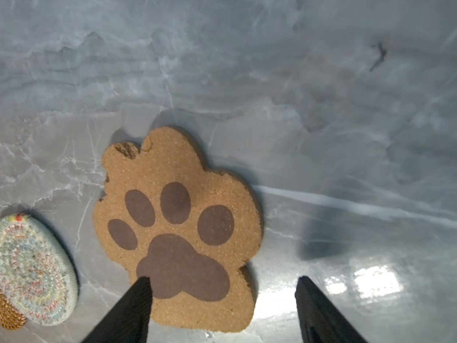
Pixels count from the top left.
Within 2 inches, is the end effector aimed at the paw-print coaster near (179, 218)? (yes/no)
yes
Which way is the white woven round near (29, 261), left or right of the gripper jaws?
left
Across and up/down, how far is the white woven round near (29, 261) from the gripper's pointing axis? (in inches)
left by 7.0 inches, then down by 2.7 inches
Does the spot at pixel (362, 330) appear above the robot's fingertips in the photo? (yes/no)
no
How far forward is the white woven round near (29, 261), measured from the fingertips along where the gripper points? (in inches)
about 2.9 inches
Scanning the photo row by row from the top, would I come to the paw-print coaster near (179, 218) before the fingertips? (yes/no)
yes
